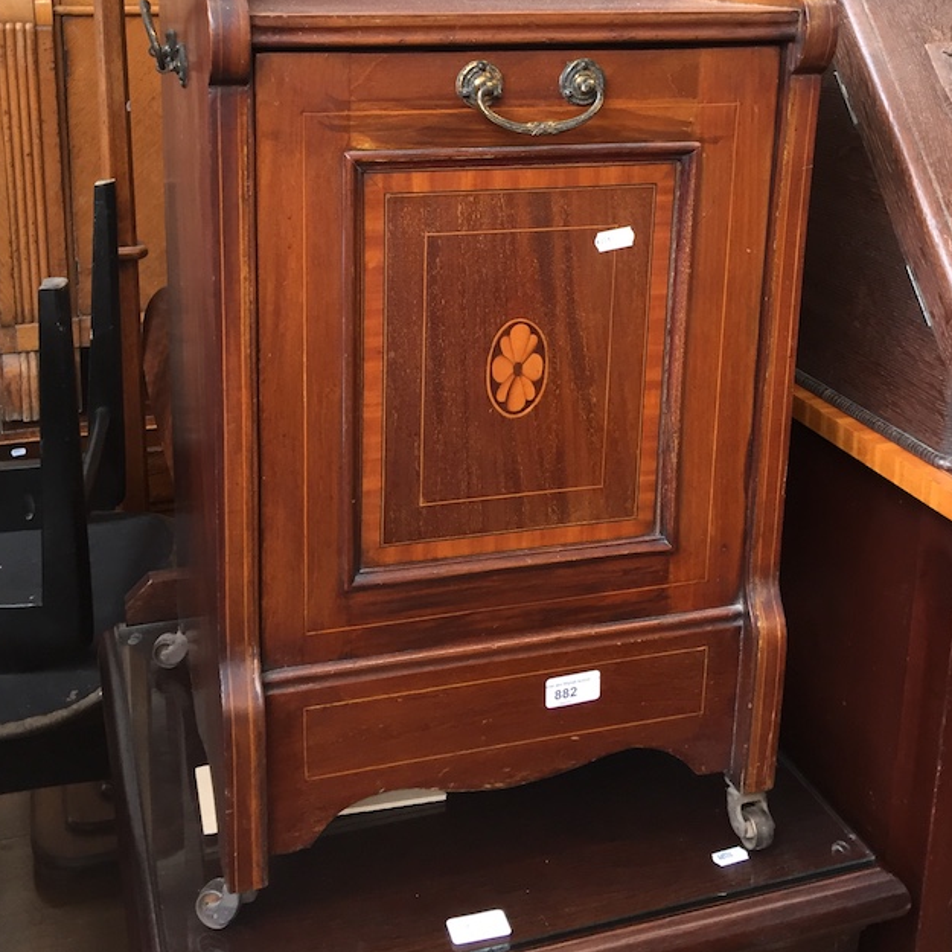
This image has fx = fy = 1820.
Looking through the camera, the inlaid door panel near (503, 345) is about 4 feet away.
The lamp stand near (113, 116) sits 6 feet from the camera.
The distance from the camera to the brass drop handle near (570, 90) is 4 feet.
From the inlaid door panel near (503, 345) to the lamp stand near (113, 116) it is 2 feet.
